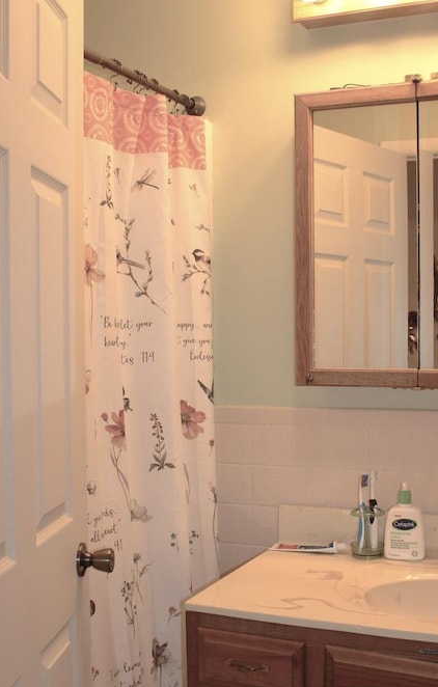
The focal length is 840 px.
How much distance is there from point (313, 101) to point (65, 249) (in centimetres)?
94

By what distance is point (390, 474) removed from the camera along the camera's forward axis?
86.0 inches

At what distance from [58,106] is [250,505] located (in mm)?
1274

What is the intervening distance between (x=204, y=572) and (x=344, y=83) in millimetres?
1360

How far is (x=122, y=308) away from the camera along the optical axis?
212 centimetres

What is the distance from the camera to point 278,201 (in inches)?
91.0

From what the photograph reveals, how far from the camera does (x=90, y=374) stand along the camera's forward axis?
75.6 inches

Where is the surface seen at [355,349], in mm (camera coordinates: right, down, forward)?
(343, 15, 2102)

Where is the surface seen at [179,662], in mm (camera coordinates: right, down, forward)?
(-107, 853, 2200)

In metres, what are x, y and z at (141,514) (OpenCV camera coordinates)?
(-0.20, 0.44, 2.14)

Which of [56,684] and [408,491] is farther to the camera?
[408,491]

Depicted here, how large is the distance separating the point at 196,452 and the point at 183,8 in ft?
4.10

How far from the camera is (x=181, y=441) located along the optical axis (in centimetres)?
220

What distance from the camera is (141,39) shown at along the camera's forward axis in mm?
2486

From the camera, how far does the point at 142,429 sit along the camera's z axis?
2.16 meters

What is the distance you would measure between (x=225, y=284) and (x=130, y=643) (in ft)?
3.28

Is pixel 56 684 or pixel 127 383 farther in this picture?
pixel 127 383

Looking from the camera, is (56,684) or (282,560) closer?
(56,684)

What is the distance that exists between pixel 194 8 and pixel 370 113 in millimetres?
647

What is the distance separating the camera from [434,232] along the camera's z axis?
204cm

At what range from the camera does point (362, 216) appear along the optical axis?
2109mm
